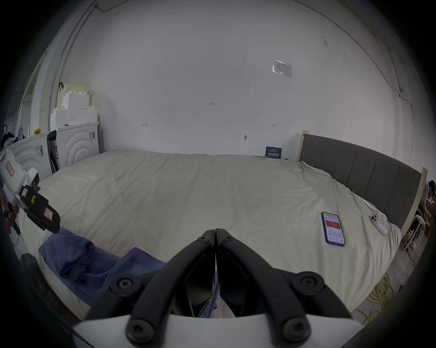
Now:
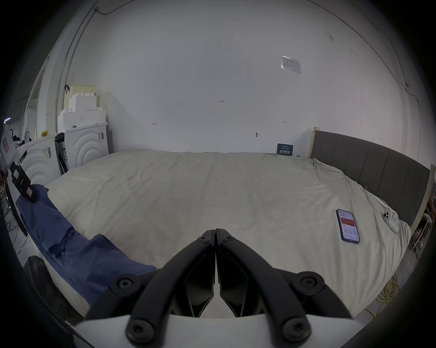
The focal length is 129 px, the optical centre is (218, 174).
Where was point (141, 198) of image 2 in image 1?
[128, 198]
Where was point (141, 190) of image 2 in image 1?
[128, 191]
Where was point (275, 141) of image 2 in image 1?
[264, 144]
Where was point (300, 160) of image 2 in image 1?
[288, 163]
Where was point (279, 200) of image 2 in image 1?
[263, 203]
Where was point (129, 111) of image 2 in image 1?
[120, 111]
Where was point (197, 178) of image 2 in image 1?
[184, 180]
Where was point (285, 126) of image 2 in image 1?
[274, 129]
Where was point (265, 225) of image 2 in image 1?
[246, 226]
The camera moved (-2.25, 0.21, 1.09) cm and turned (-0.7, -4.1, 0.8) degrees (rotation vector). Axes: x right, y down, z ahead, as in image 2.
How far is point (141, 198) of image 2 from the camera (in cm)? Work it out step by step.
In image 1: (128, 198)
Lens distortion: too large to triangulate
Estimated depth ≈ 39.5 cm
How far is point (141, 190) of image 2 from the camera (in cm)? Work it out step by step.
In image 1: (128, 191)
Lens distortion: too large to triangulate
Estimated depth ≈ 43.8 cm
